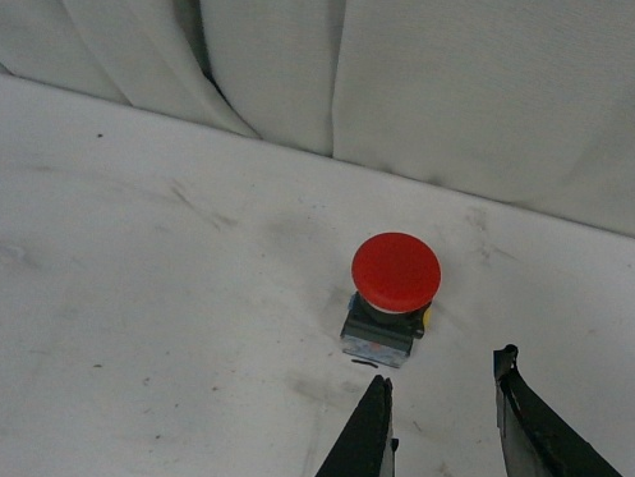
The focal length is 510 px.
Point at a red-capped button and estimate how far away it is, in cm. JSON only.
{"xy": [395, 269], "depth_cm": 21.4}
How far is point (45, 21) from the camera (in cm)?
27.5
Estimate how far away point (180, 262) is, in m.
0.29
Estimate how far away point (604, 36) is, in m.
0.20
